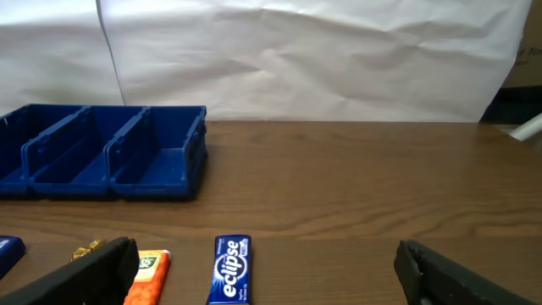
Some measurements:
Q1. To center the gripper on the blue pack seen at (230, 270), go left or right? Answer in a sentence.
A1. That's left.

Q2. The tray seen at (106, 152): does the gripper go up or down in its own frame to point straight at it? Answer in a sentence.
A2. In gripper coordinates, the vertical direction toward the tray seen at (106, 152) is down.

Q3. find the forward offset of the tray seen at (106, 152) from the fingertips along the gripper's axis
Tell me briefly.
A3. 230 millimetres along the approach axis.

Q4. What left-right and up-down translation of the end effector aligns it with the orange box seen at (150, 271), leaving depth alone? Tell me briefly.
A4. 118 millimetres to the left and 153 millimetres down, roughly.

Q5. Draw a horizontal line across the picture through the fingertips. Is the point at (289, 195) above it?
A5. Yes.

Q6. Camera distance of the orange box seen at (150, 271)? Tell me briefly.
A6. Close to 269 millimetres.

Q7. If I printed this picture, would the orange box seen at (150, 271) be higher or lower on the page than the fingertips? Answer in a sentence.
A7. In the picture, the orange box seen at (150, 271) appears lower than the fingertips.

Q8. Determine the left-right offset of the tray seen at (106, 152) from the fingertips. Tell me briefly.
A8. About 210 millimetres to the left.

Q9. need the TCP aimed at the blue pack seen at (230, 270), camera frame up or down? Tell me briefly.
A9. Down, in its own frame.

